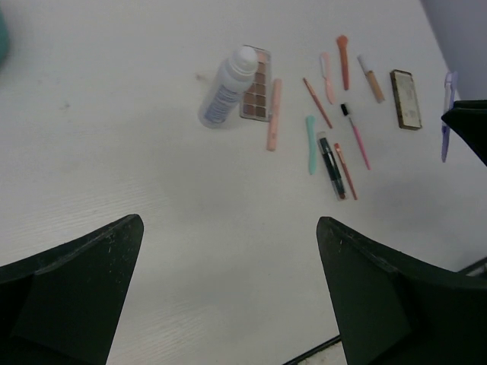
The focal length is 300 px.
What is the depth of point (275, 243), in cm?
44.6
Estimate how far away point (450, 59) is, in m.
0.739
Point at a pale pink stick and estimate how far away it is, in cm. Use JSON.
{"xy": [278, 83], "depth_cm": 50.5}
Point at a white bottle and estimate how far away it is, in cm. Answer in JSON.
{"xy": [233, 79], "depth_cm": 33.4}
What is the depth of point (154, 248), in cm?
38.6
